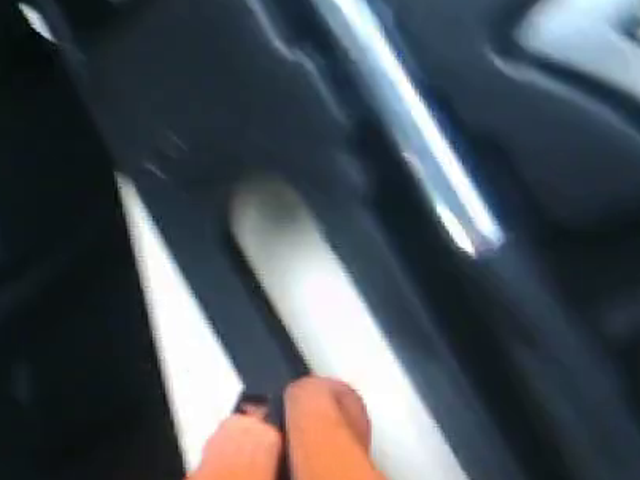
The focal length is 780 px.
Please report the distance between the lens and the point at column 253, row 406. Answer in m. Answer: roughly 0.107 metres
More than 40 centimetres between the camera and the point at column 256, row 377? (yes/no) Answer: no
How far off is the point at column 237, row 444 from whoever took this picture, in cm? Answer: roughly 9.6 centimetres
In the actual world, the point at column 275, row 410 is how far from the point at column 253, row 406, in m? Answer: roughly 0.003 metres
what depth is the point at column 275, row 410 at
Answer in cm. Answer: roughly 10.6 centimetres
